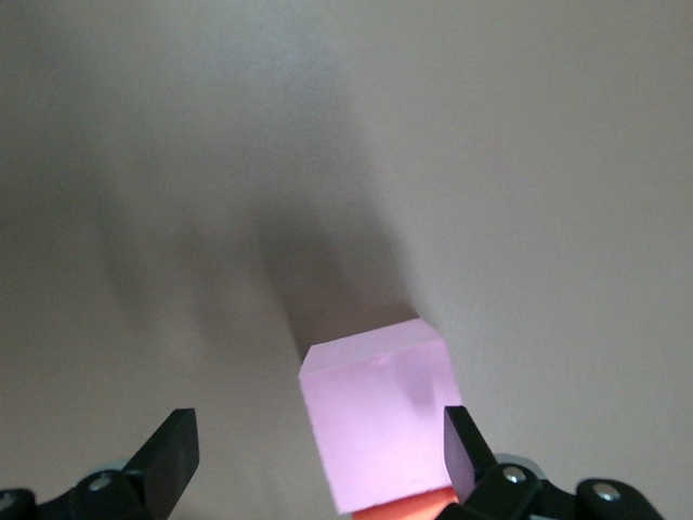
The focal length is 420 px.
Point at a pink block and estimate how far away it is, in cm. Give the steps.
Location: (379, 387)
Edge pixels: (314, 433), (458, 394)
Size in the image = √((458 − 314)² + (433 − 394)²) = 149 px
Actual size ≈ 6.0 cm
Depth = focal length × actual size / size in the image = 420 × 6.0 / 149 = 16.9 cm
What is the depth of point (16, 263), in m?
0.227
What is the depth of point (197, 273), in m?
0.228
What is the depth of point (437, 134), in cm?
23.2
